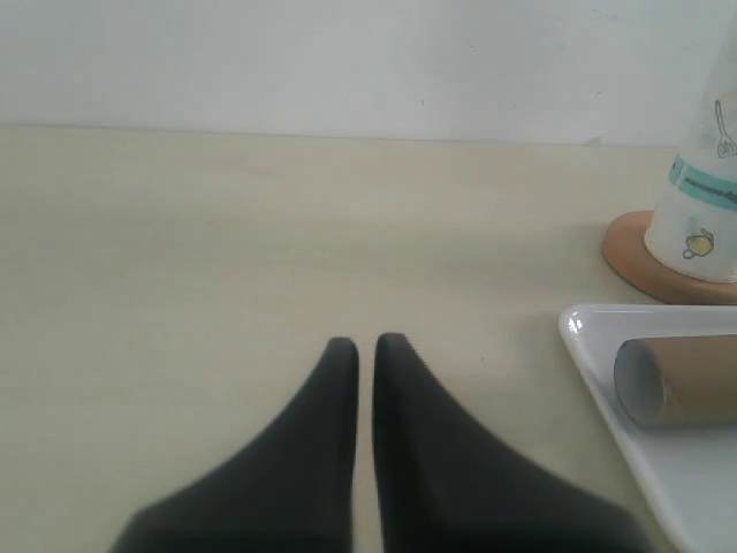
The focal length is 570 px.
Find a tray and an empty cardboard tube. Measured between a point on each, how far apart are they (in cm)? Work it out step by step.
Tray: pixel (580, 334), depth ≈ 39.6 cm
Empty cardboard tube: pixel (691, 378), depth ≈ 29.8 cm
Difference across the image ≈ 2.2 cm
Depth difference = 39.6 - 29.8 = 9.8 cm
Straight-line distance = √(difference across the image² + depth difference²) = √(2.2² + 9.8²) = 10.0 cm
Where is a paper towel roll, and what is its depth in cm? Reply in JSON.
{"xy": [703, 196], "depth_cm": 40.6}
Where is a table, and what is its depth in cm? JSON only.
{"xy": [232, 230], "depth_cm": 48.5}
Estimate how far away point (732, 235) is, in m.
0.40
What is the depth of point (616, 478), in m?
0.30
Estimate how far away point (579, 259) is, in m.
0.48
